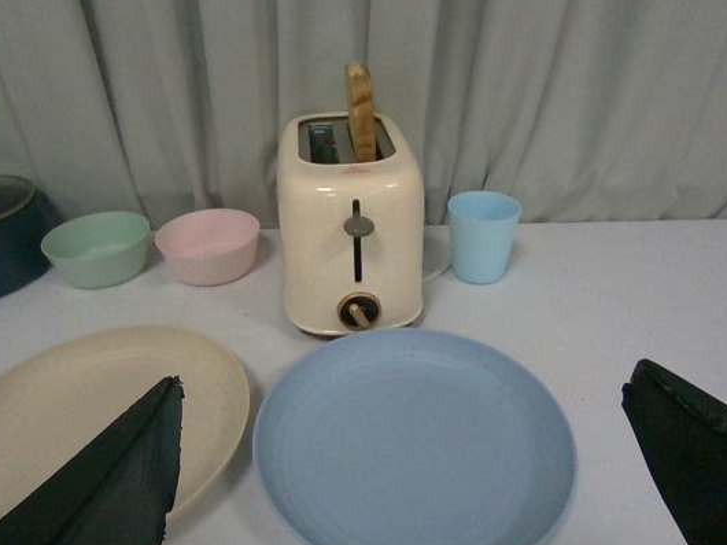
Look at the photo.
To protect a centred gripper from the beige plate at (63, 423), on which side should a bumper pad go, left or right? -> Left.
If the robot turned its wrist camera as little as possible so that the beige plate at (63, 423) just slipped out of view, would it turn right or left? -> Right.
